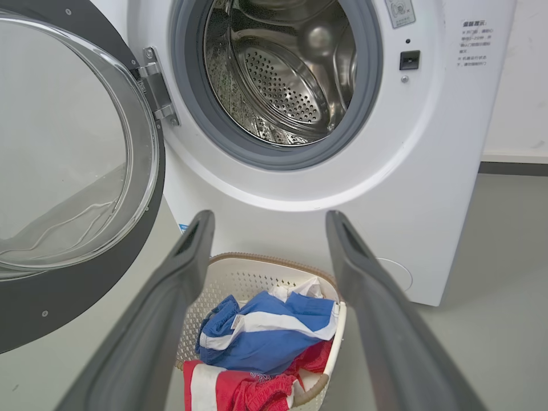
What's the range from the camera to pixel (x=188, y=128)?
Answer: Approximately 0.546m.
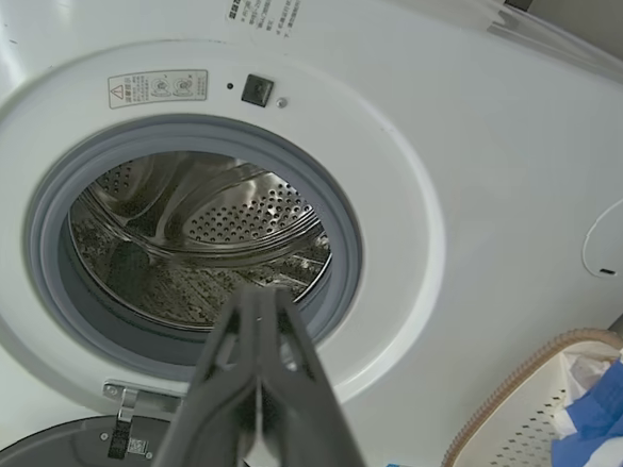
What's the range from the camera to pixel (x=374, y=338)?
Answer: Approximately 0.601m.
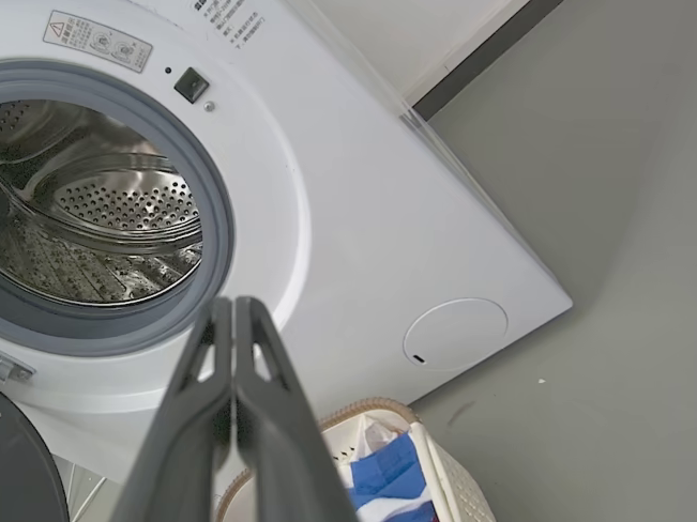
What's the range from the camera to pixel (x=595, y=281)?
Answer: Approximately 0.667m.
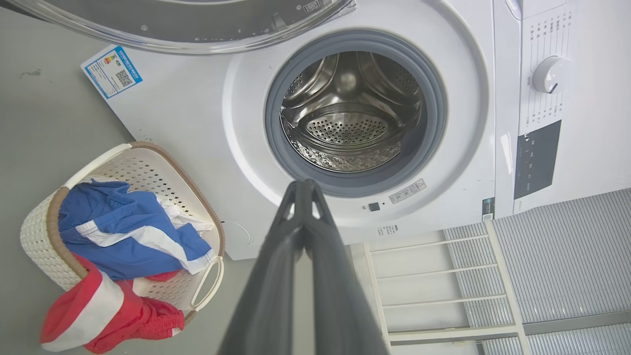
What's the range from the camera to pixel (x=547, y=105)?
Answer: Approximately 0.398m.
